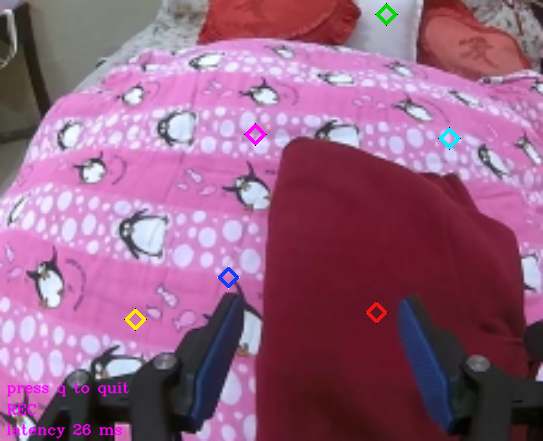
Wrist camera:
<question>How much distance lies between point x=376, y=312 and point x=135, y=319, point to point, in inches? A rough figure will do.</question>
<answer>approximately 7 in</answer>
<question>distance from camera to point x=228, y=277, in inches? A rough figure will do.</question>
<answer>approximately 10 in</answer>
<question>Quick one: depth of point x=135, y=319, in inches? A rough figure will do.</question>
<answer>approximately 9 in</answer>
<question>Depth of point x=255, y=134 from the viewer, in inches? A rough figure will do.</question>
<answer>approximately 14 in</answer>
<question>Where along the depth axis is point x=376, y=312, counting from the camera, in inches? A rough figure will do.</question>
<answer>approximately 7 in</answer>
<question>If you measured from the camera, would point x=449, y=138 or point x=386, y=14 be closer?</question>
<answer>point x=449, y=138</answer>
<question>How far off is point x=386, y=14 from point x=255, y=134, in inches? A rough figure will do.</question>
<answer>approximately 25 in</answer>
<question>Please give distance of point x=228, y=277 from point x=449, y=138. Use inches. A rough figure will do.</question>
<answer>approximately 11 in</answer>
